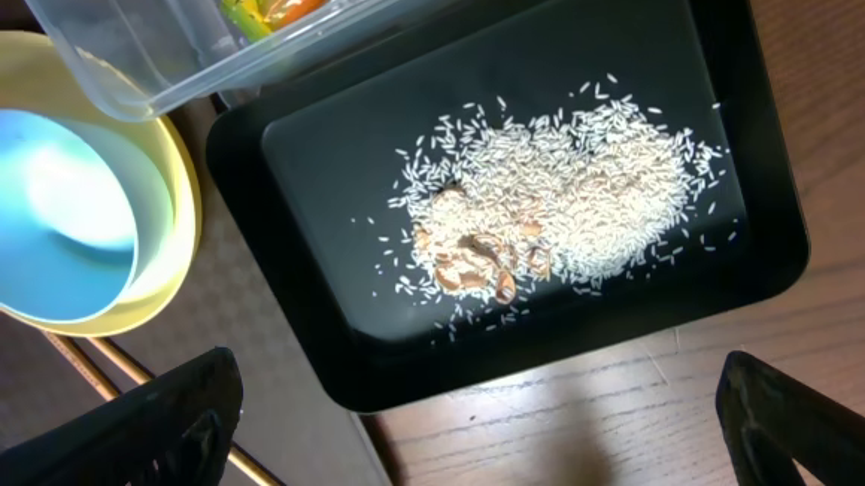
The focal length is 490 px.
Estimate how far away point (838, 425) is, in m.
0.066
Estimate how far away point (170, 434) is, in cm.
7.5
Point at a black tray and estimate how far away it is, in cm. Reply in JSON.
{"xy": [631, 14], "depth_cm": 24.6}
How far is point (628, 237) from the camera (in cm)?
27.6
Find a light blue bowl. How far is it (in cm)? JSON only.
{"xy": [67, 224], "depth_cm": 31.1}
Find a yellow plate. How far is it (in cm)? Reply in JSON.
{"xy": [41, 90], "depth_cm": 28.8}
